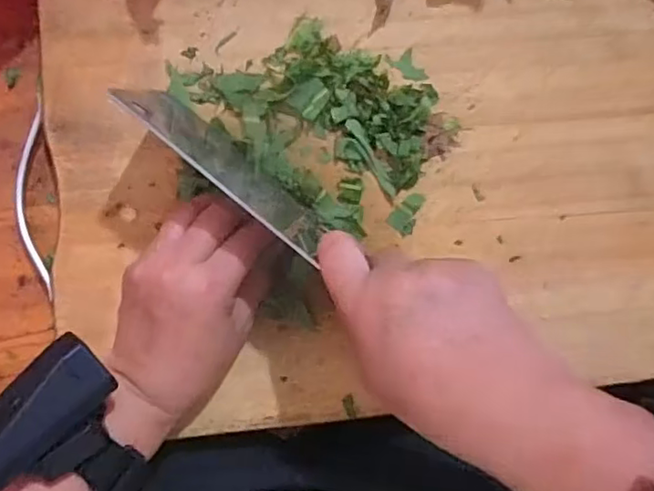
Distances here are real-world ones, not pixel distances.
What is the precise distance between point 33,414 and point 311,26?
0.881ft

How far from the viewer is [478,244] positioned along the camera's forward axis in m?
0.388

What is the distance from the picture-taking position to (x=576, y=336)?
38.8cm

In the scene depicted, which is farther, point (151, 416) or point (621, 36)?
point (621, 36)

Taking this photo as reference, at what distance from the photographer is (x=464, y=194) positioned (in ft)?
1.277

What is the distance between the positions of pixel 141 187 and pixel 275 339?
0.124m

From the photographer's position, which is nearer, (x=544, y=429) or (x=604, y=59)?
(x=544, y=429)

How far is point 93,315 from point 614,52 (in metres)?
0.369

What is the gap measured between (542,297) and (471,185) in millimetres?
84

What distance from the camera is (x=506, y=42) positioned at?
1.286 feet

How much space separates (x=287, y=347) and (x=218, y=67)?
17.9 cm

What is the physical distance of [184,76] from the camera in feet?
1.205

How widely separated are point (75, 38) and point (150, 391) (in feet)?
0.717

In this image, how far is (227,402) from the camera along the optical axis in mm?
366

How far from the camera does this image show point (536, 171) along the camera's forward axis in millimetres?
391

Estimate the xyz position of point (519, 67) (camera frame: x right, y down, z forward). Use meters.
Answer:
(0.125, -0.116, 0.392)

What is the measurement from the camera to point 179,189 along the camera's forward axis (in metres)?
0.362

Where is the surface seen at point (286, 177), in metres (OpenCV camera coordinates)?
(-0.025, -0.042, 0.363)

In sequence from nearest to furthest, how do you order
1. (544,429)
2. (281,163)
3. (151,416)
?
(544,429), (151,416), (281,163)

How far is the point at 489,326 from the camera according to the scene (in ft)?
0.839

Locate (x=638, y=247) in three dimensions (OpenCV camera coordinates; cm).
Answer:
(20.2, 0.1, 39.8)

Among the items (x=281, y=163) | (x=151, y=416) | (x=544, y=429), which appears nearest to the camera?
(x=544, y=429)

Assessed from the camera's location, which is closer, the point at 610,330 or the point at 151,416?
the point at 151,416
